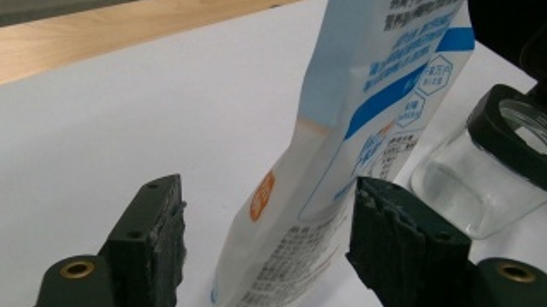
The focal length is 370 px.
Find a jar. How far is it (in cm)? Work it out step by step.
Position in the image: (503, 165)
Opposite edges: (467, 125), (546, 201)
Apparent span = sqrt((546 - 467)**2 + (201 - 125)**2) = 110 px
Real span ~ 7.1 cm
Depth = focal length * real span / apparent span = 370 * 7.1 / 110 = 23.9 cm
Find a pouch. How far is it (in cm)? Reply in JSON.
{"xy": [348, 139], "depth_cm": 10.5}
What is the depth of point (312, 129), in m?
0.100
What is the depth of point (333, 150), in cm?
10.4
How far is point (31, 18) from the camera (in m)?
1.297
